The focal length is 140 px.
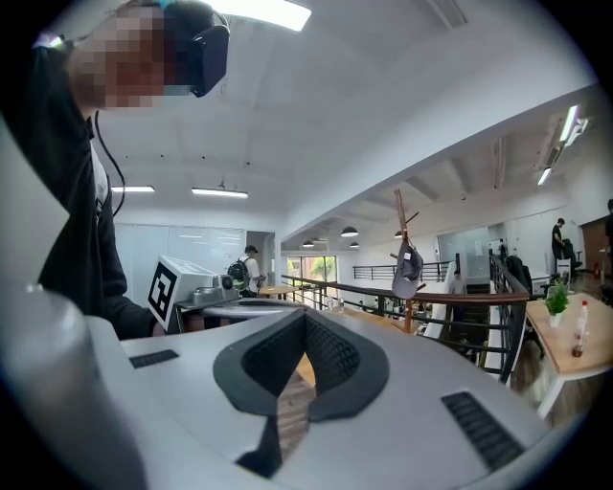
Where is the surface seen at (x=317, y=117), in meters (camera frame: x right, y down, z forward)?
(0.177, -2.191, 2.087)

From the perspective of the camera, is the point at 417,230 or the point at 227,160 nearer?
the point at 227,160

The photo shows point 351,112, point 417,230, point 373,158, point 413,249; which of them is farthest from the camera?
point 417,230

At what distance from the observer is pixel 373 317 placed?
128.1cm

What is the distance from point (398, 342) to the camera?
2.29 inches

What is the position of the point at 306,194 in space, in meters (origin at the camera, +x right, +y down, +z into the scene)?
(-0.031, -1.020, 3.067)

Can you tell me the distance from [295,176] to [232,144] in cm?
171.9

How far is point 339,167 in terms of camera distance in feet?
6.774

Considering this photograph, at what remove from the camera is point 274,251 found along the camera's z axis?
167.82 inches

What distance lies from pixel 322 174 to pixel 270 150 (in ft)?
4.346

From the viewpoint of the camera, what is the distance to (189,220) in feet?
10.758

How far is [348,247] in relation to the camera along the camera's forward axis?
7.227 meters

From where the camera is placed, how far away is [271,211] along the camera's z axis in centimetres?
426.0

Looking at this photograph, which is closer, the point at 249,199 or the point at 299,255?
the point at 249,199

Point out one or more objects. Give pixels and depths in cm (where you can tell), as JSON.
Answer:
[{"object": "wooden coat stand", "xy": [400, 205], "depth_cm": 71.7}, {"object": "wooden handrail", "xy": [459, 297]}, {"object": "grey cap", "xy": [408, 272], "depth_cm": 64.9}]

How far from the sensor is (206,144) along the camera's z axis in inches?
89.50

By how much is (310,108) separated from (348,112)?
2.041ft

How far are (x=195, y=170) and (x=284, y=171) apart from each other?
2302 millimetres
